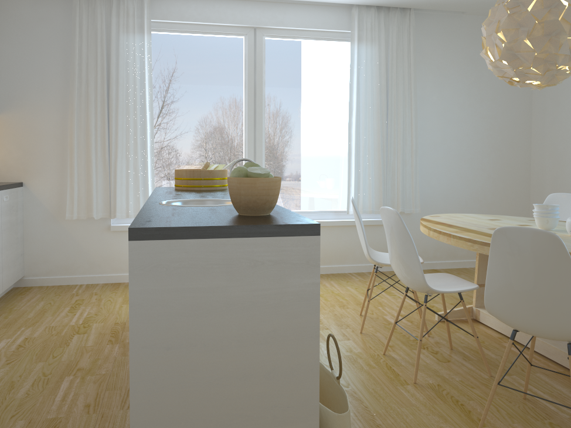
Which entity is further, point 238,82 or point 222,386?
point 238,82

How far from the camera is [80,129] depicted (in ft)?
15.2

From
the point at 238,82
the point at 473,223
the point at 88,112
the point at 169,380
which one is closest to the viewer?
the point at 169,380

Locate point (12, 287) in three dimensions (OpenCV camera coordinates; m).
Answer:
(-2.45, 0.66, 4.68)

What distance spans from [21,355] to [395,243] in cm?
227

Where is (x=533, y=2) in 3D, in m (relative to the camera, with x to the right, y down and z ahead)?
(1.38, -1.17, 2.82)

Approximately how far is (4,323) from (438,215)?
3276 mm

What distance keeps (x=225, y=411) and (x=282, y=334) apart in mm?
299

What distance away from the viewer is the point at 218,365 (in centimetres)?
167

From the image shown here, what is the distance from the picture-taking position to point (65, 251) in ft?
15.7

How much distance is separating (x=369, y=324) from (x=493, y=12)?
7.18 ft

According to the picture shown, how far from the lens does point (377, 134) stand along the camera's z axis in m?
5.21

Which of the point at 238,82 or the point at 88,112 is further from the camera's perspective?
the point at 238,82

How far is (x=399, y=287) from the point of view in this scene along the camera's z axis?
15.7 feet

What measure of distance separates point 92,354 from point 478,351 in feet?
7.60

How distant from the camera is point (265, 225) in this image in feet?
5.42

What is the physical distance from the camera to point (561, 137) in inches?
207

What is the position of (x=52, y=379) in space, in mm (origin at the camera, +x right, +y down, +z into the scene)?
(-1222, 867, 2775)

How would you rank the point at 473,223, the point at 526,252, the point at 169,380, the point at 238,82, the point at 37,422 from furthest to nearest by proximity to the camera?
the point at 238,82
the point at 473,223
the point at 37,422
the point at 526,252
the point at 169,380

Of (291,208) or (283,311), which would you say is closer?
(283,311)

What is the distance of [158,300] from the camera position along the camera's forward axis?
1.61 metres

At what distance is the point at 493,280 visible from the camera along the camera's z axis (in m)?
2.20

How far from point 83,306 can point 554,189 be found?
465 cm
